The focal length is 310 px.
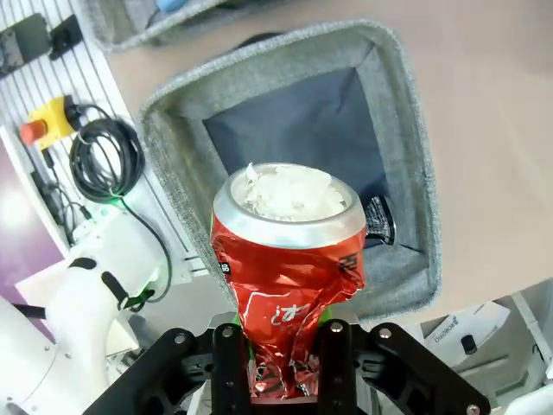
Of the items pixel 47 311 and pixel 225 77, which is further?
pixel 47 311

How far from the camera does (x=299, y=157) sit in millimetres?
313

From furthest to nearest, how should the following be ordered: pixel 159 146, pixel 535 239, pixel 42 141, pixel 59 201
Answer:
pixel 59 201, pixel 42 141, pixel 535 239, pixel 159 146

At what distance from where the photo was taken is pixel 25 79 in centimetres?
43.7

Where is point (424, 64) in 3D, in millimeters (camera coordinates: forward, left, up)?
(261, -147, 148)

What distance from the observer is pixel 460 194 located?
0.322 m

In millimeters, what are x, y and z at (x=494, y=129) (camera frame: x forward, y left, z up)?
(279, -244, 94)

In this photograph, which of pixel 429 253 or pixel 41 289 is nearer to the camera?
pixel 429 253

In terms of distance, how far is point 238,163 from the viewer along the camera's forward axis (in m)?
0.323

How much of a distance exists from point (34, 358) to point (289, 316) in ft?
1.196

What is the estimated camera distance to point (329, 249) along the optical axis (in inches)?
3.55

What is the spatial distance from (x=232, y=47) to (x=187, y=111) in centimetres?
8.0

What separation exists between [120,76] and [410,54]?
12.28 inches

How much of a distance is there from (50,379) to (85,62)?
19.34 inches

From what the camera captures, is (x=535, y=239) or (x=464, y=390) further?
(x=535, y=239)

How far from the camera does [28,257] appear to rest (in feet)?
1.815

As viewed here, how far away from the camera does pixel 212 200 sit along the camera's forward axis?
330 mm

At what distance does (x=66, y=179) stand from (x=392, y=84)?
0.590 metres

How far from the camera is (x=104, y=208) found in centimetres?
51.6

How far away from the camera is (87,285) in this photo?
0.389 metres

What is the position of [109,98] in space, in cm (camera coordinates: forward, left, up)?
(45.2, 28.5, 19.4)

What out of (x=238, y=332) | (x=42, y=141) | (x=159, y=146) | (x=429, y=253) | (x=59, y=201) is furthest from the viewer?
(x=59, y=201)

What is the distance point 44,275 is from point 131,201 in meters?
0.333
